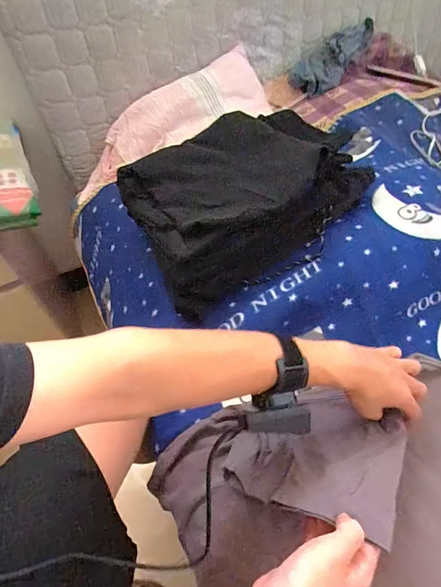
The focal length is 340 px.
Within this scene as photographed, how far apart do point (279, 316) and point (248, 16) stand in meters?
1.016

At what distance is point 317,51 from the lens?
1.080 metres

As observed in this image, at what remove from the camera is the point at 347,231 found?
0.548 metres

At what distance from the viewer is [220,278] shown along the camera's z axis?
526 mm

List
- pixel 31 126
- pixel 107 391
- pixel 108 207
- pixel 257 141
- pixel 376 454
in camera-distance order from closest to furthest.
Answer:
pixel 107 391
pixel 376 454
pixel 257 141
pixel 108 207
pixel 31 126

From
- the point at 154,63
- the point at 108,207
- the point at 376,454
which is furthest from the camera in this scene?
the point at 154,63

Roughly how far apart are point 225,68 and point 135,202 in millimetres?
581

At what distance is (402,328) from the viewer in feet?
1.777

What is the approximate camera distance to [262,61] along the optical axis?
1035mm

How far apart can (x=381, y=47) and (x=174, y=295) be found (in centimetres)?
122.8

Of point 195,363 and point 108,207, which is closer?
point 195,363

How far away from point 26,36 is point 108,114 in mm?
242

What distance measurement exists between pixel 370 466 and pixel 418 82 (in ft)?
3.953

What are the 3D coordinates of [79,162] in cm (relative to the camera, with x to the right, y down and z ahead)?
(-40.1, -37.4, 95.4)

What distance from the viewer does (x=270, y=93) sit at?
41.55 inches

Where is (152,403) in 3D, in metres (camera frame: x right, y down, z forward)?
(-0.056, 0.090, 0.274)

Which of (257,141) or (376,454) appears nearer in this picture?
(376,454)

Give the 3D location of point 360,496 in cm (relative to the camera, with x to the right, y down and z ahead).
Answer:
(13.8, 20.0, 32.9)

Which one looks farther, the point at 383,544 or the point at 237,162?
the point at 237,162

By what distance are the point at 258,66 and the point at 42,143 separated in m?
0.681

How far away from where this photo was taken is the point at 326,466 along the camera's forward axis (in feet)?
1.214

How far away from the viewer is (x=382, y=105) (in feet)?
2.979

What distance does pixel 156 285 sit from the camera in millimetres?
602
